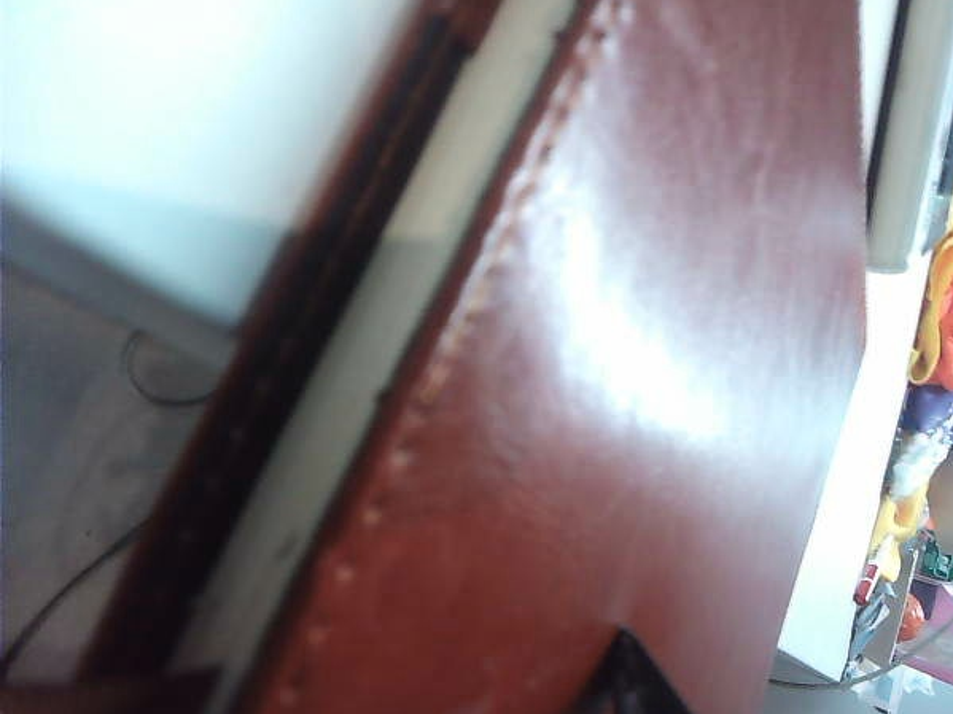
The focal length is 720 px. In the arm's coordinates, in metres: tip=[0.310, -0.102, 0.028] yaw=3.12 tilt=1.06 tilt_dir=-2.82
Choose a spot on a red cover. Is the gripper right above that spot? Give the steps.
Red cover: pixel (638, 349)
Where the gripper would land: (452, 655)
Offset right in the picture ≈ 0.007 m
Offset up in the picture ≈ 0.042 m
Picture right, in the arm's axes = (cos(yaw), sin(yaw)) = (cos(3.12), sin(3.12)) = (-1.000, 0.022)
Picture up, in the arm's axes = (-sin(yaw), cos(yaw)) = (-0.022, -1.000)
Move = offset right · picture right + offset up · picture up = 0.007 · (-1.000, 0.022) + 0.042 · (-0.022, -1.000) = (-0.008, -0.042) m
Goal = tip + move = (0.310, -0.102) + (-0.008, -0.042) = (0.302, -0.144) m
Distance to move = √((-0.008)² + (-0.042)²) = 0.043 m
Lined up (within 0.02 m)? 0.043 ≥ 0.02, so no
